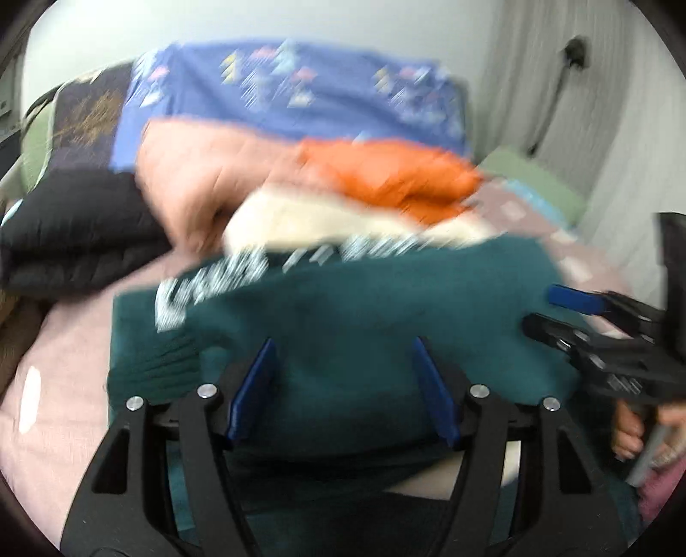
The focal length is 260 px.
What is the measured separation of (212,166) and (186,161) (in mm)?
26

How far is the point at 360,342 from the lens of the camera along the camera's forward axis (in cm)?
11.9

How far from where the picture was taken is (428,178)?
27.1 centimetres

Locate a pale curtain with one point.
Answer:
(536, 64)

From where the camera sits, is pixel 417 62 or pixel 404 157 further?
pixel 417 62

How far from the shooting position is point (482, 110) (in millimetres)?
1173

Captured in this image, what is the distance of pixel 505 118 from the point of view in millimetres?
1053

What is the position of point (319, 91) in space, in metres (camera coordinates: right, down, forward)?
(-0.086, -0.651, 0.784)

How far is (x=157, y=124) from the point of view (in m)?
0.227

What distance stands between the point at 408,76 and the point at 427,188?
3.062 feet

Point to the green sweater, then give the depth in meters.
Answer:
(343, 325), 0.122 meters

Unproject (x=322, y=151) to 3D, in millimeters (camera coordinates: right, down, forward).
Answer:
(-26, -149, 299)

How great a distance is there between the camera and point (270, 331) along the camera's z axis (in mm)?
118

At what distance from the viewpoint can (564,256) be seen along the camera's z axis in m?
0.361

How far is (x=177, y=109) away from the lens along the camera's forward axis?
634mm

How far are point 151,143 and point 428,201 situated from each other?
32.4 centimetres

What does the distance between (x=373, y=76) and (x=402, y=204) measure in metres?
0.893

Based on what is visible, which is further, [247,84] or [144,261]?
[247,84]

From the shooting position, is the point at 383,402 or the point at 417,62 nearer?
the point at 383,402
